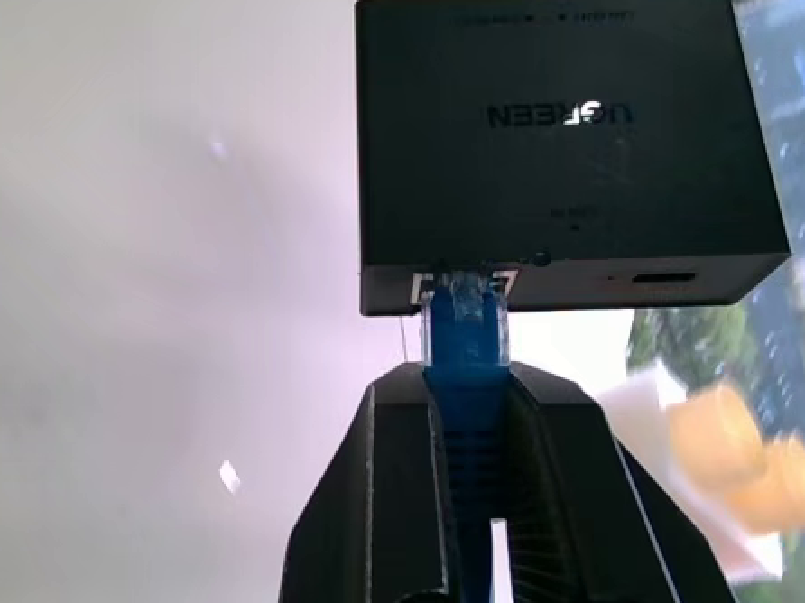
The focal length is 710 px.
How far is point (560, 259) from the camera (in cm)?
9.2
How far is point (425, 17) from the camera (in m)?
0.10
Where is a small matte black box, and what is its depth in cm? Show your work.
Position in the image: (562, 141)
Edge pixels: (360, 157), (762, 142)
Apparent size = sqrt((762 - 360)^2 + (157 - 142)^2) = 402 px
Actual size ≈ 5.5 cm
Distance = focal length * actual size / apparent size = 710 * 5.5 / 402 = 9.7 cm
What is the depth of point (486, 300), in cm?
9.6
